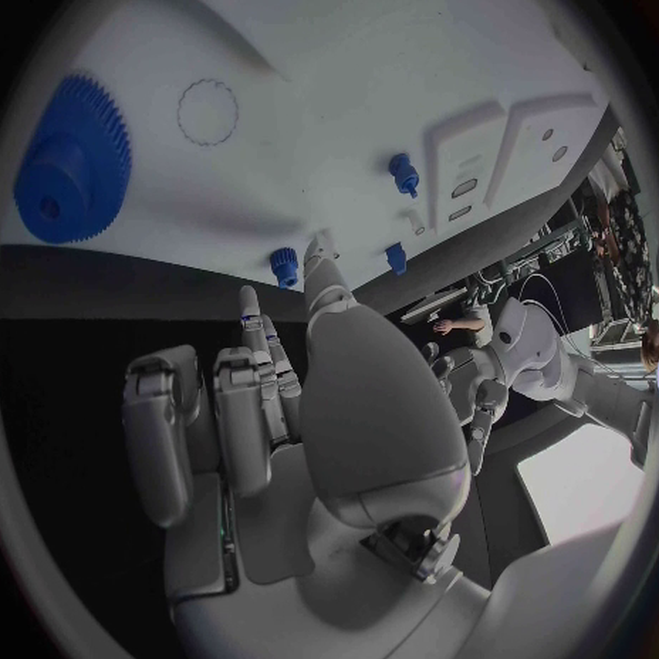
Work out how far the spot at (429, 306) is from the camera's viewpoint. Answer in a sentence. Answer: The camera is 1.655 metres from the spot at (429, 306).
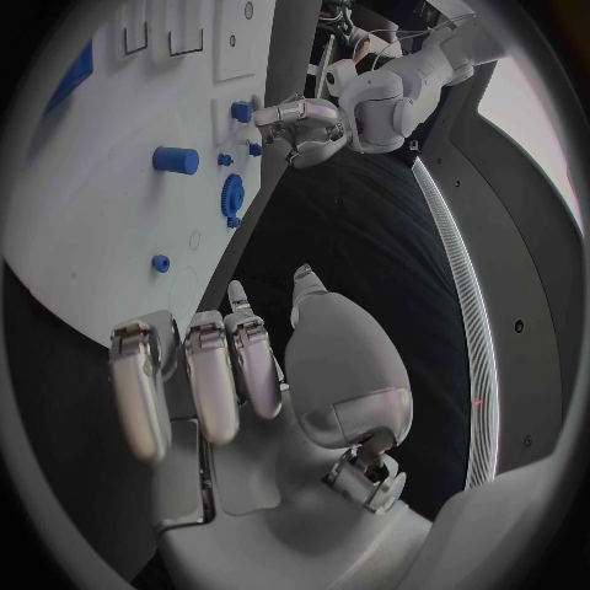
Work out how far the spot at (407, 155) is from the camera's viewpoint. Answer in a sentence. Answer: The camera is 2.092 metres from the spot at (407, 155).
